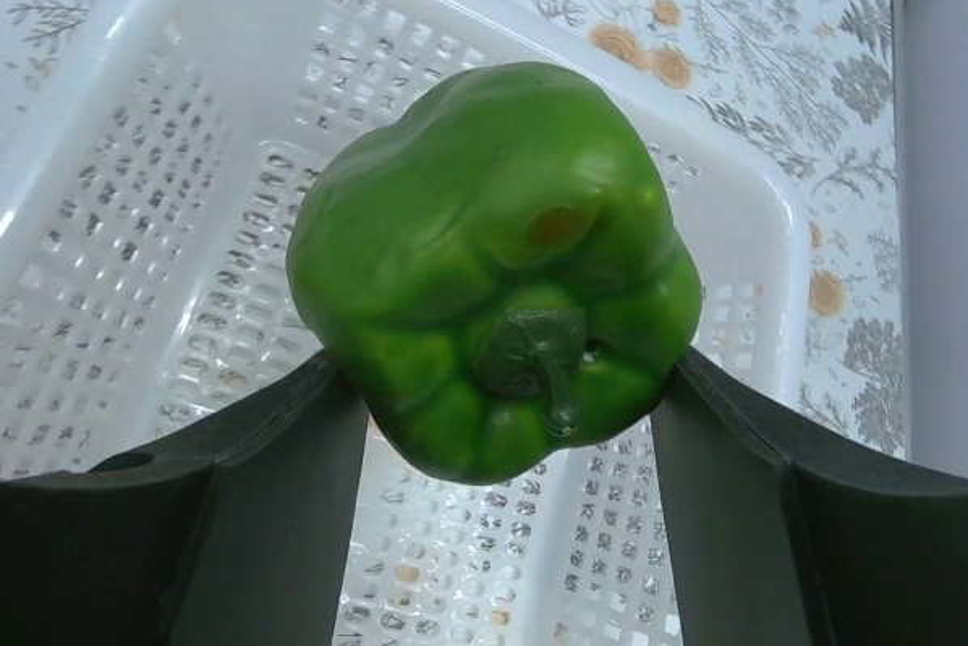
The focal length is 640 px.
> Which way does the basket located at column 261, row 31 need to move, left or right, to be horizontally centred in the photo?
right
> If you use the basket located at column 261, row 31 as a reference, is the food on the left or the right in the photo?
right
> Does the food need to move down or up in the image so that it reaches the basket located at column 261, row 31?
up
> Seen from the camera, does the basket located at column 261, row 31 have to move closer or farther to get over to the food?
closer
